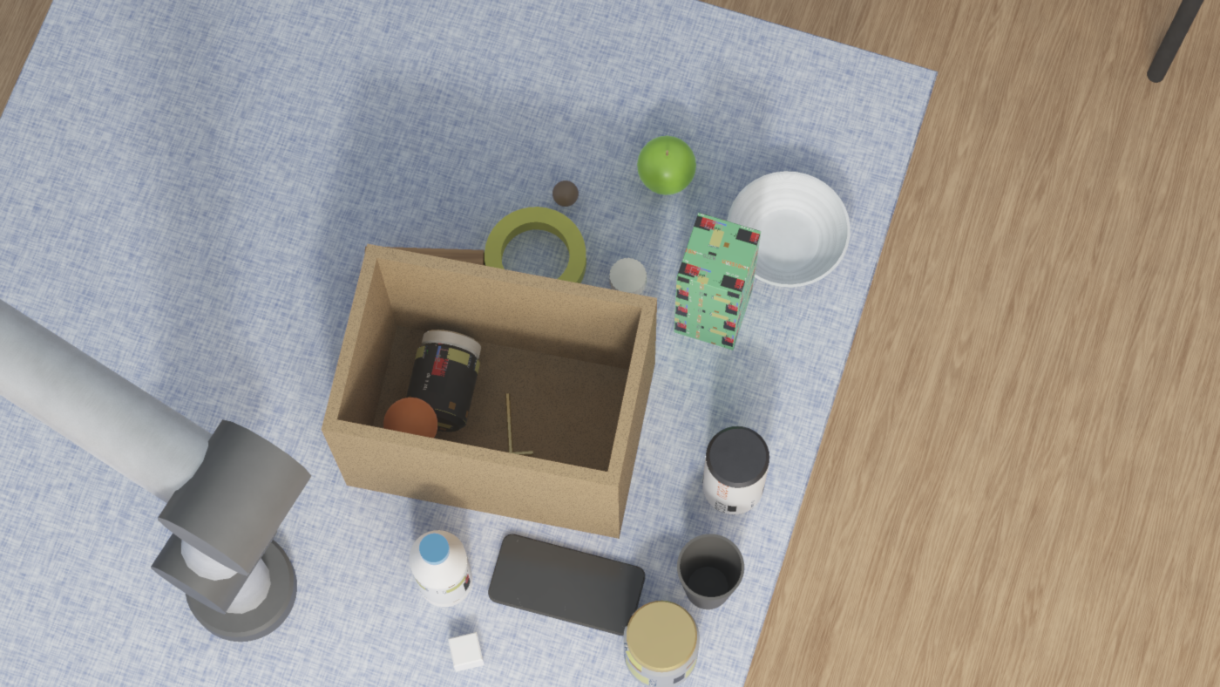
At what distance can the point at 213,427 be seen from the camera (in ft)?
8.401

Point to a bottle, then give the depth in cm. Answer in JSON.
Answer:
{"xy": [441, 567], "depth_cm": 238.0}

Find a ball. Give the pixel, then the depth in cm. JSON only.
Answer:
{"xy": [565, 193], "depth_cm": 261.1}

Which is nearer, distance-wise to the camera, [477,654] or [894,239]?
[477,654]

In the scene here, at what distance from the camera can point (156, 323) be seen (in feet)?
8.524

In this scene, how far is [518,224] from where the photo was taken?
2.605m

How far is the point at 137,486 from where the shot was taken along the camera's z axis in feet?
8.336

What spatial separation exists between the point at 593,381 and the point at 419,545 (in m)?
0.314

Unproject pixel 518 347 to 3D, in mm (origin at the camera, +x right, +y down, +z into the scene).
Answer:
(-101, 4, 2578)

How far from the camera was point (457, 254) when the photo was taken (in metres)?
2.594

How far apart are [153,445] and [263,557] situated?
0.590 m

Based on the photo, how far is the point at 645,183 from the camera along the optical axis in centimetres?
261.0

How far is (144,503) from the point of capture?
2.535m

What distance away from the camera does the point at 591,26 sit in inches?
106.50

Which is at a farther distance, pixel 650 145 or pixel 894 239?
pixel 894 239

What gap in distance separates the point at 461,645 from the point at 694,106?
0.672 m

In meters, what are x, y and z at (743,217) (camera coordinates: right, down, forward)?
(0.148, -0.140, 2.612)

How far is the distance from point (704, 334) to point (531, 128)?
320 millimetres

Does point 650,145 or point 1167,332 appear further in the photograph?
point 1167,332
